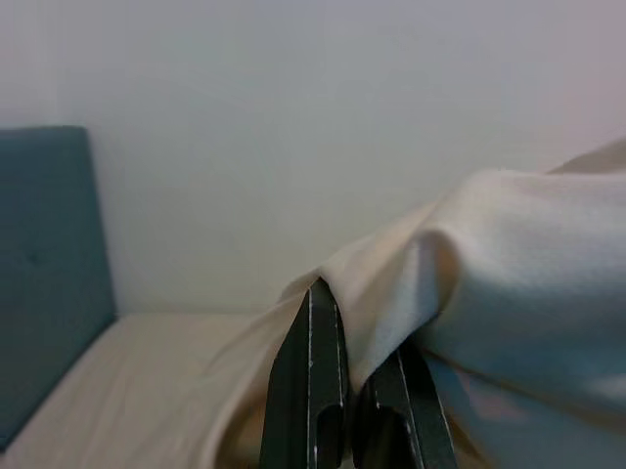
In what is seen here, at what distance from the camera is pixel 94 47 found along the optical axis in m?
0.795

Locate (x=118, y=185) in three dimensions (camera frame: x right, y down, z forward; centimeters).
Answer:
(-42.1, -10.3, 84.9)

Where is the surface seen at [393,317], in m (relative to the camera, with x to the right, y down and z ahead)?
(0.014, 0.015, 0.073)

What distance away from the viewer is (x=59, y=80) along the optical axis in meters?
0.811

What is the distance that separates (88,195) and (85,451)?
0.472 metres

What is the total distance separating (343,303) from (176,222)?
844mm

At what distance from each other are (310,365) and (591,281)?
0.050 metres

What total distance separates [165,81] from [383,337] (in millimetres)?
852

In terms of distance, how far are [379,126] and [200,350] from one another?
1.954 feet

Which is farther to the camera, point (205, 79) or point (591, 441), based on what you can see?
point (205, 79)

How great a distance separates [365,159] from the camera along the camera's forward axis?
0.825m

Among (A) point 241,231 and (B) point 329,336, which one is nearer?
(B) point 329,336

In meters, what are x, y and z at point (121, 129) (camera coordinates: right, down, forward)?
(-0.402, -0.215, 0.822)

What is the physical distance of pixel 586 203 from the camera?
2.86 inches

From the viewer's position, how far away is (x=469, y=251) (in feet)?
0.232

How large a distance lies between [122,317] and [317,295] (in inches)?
38.60

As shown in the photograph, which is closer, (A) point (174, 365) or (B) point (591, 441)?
(B) point (591, 441)

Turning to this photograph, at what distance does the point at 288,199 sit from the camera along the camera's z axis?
2.781 ft

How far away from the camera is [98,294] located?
2.814 ft

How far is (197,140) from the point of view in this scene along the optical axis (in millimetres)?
818

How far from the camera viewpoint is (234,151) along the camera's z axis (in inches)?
32.32
